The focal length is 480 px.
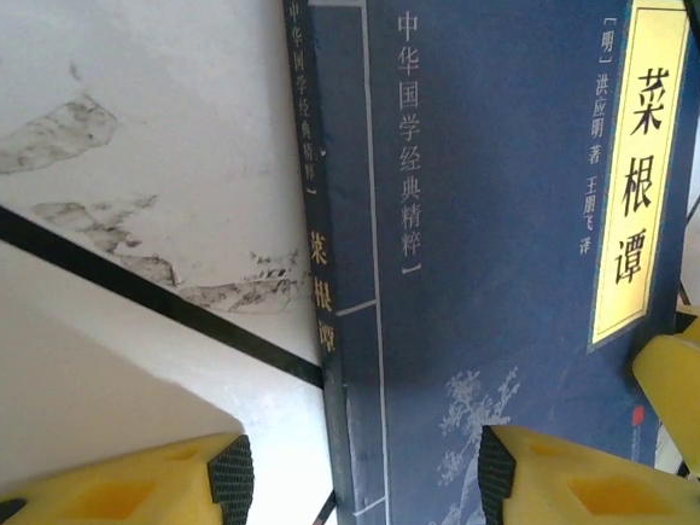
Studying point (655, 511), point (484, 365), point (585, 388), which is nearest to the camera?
point (655, 511)

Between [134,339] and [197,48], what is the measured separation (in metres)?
0.043

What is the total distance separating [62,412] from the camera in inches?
2.71

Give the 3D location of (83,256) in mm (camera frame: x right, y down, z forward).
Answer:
(-37, -1, 65)

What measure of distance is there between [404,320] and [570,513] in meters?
0.042

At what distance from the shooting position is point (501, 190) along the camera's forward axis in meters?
0.099

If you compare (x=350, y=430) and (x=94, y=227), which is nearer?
(x=94, y=227)

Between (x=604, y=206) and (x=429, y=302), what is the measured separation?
0.063m

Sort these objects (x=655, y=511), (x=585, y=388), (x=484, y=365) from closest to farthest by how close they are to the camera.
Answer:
(x=655, y=511) → (x=484, y=365) → (x=585, y=388)

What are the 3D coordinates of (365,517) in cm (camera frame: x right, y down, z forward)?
(0.3, 5.5, 10.2)

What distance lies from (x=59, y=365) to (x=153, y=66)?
0.044m

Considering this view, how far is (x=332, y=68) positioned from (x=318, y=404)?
64 millimetres

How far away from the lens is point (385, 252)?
0.085 meters

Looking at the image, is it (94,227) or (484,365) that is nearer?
(94,227)

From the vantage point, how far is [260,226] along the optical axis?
0.080m

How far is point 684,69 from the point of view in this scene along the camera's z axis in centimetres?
13.0

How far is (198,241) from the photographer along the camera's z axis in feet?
0.243

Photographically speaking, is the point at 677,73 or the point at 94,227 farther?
the point at 677,73

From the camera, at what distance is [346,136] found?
7.5 centimetres

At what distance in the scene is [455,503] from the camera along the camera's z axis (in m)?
0.121

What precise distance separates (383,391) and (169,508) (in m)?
0.045

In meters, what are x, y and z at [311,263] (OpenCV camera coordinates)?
(-0.007, 0.000, 0.086)

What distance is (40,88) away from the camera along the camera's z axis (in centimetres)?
5.8
